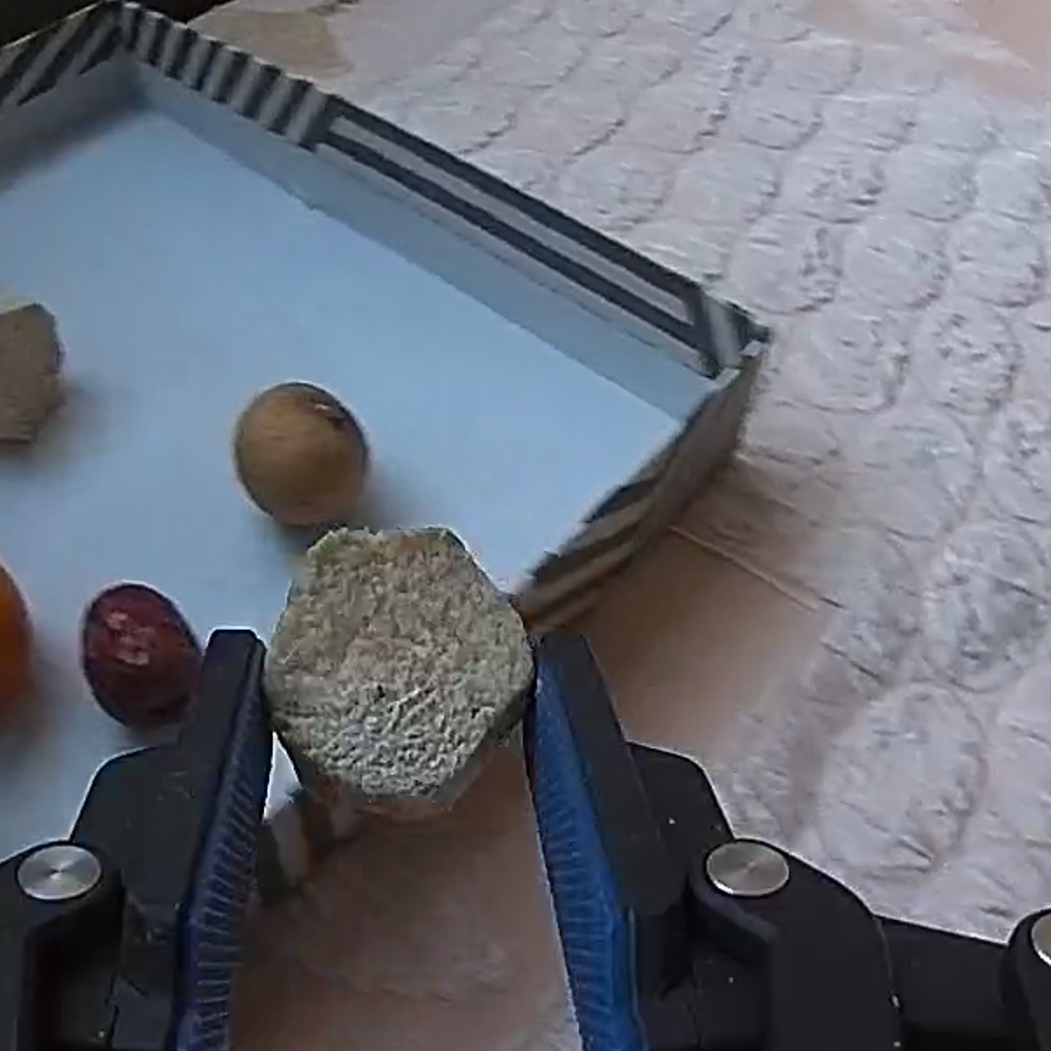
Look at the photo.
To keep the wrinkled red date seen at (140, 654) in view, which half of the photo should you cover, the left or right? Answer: right
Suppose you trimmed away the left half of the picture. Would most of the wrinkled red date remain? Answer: no
